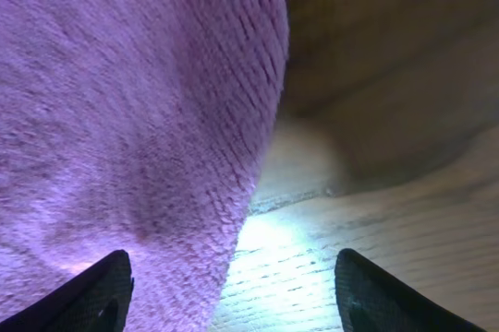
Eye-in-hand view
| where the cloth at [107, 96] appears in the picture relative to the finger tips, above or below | above |
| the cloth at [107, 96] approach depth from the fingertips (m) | 0.03 |
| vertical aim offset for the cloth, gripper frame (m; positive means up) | +0.05 |
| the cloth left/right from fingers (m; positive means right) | -0.04 |
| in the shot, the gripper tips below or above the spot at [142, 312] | above |
